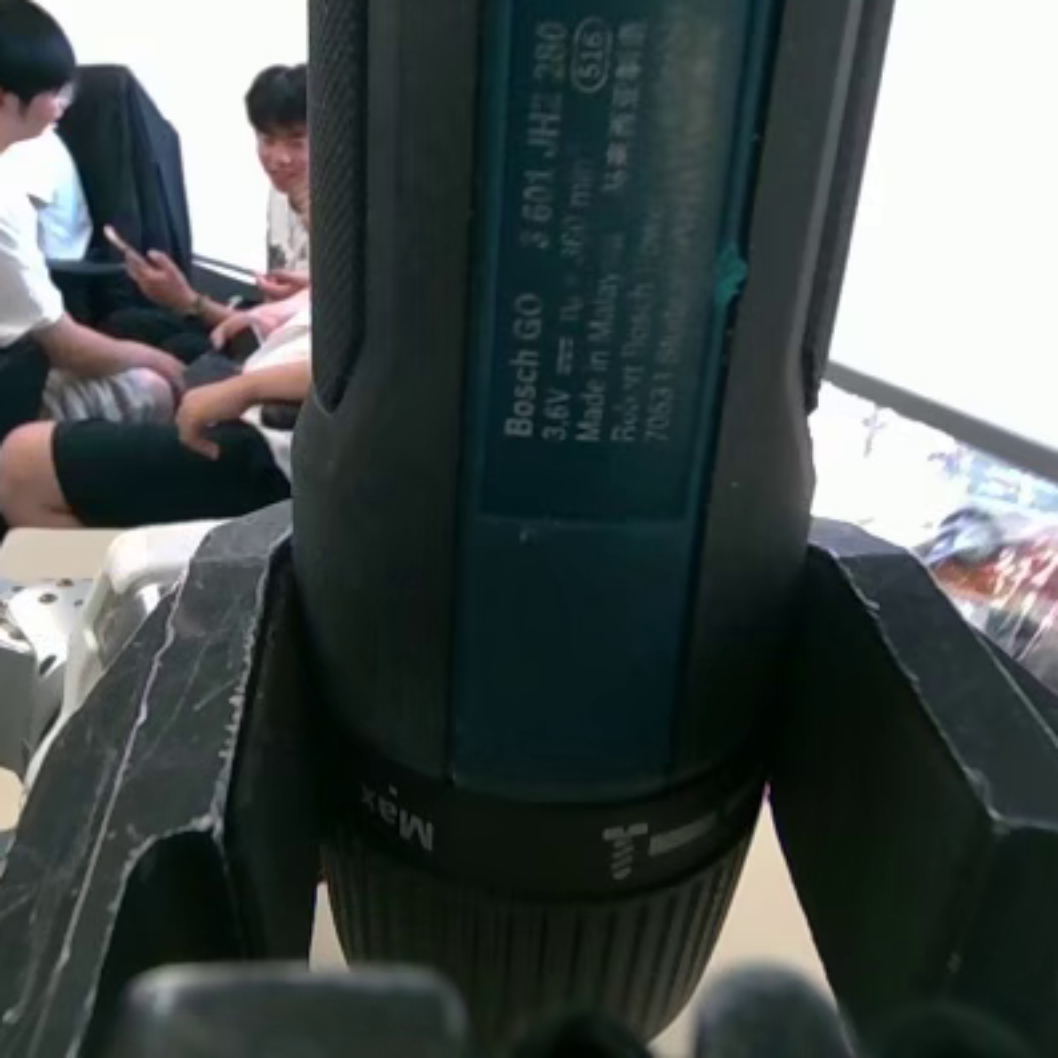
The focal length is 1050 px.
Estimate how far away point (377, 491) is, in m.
0.066
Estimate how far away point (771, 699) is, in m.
0.077
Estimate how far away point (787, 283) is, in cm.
6.1
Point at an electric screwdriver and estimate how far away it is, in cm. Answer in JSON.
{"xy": [576, 265], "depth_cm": 5.9}
